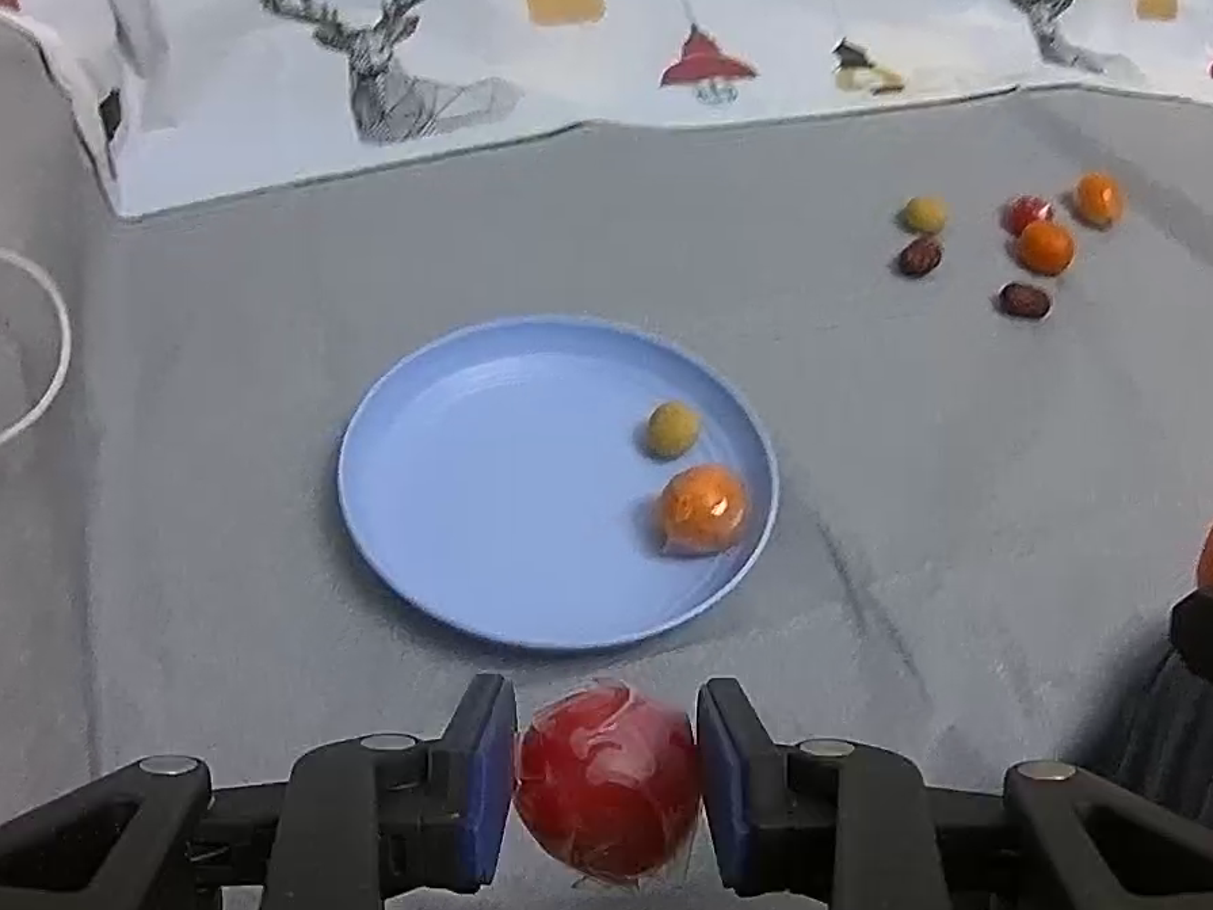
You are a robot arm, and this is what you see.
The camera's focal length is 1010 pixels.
<question>Is the claim 'the small yellow-green fruit near (675, 423) is nearer the camera than the red fruit near (607, 772)' true? Format: JSON</question>
<answer>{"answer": "no"}</answer>
<question>If the picture were flipped upside down, would the red fruit near (607, 772) be below the small yellow-green fruit near (675, 423)? Format: JSON</question>
<answer>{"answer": "no"}</answer>
<question>Suppose the small yellow-green fruit near (675, 423) and the red fruit near (607, 772) were aligned directly in front of the lens, one behind the other. Which would be hidden, the small yellow-green fruit near (675, 423) or the red fruit near (607, 772)? Format: JSON</question>
<answer>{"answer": "the small yellow-green fruit"}</answer>
